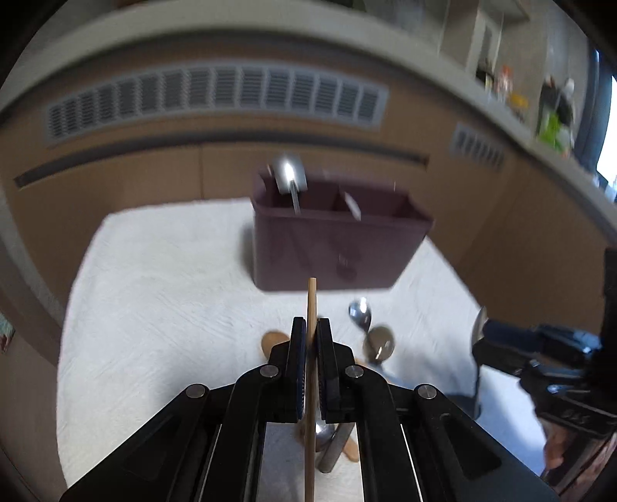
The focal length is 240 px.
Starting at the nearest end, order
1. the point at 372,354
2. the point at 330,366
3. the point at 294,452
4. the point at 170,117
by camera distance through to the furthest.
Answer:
1. the point at 330,366
2. the point at 294,452
3. the point at 372,354
4. the point at 170,117

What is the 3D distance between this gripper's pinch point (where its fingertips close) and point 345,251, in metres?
0.110

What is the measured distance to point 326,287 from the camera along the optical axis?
0.262 metres

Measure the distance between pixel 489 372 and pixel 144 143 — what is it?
0.582m

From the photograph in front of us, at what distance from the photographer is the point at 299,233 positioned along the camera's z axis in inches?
7.90

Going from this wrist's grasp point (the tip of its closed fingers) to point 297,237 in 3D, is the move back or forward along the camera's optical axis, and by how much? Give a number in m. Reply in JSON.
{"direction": "forward", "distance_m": 0.073}

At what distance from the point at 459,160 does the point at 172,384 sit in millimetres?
650

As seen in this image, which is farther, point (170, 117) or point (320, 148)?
point (320, 148)

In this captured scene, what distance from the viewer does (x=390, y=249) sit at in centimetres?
23.5

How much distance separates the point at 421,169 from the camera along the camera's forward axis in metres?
0.439

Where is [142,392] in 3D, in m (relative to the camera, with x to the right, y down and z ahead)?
(-0.145, 0.114, 0.144)

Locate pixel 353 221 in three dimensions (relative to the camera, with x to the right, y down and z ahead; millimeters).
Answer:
(38, -34, 200)

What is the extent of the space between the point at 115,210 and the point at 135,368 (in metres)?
0.297

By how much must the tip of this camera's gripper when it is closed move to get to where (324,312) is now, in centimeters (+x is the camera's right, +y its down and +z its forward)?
(1.6, 2.1, 12.1)

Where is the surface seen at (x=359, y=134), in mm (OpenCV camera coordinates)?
(85, -213, 355)

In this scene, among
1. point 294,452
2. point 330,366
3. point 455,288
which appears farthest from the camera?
point 455,288

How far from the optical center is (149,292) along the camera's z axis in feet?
0.711

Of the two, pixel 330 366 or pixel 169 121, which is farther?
pixel 169 121

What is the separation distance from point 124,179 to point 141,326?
0.251 metres

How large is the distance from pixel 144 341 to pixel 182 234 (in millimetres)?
162

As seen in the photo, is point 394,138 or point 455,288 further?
point 394,138

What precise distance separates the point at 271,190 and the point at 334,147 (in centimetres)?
19.8

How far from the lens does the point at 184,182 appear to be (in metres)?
0.327

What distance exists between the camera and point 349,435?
157 millimetres

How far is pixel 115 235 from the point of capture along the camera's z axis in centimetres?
25.9

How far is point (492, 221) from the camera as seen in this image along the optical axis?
0.627m

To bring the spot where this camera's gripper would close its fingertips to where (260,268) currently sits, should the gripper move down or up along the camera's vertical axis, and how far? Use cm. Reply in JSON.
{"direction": "up", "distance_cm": 2.7}
